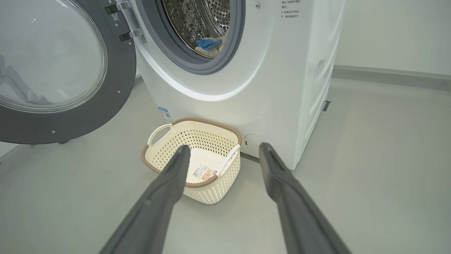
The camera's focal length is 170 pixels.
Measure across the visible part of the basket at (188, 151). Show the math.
Real span ≈ 29.8 cm
Endpoints: (152, 133), (236, 175)
Apparent span = √((236 − 152)² + (175 − 133)²) = 94 px
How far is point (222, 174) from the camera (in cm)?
40.4
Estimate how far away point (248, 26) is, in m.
0.324
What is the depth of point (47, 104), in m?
0.391
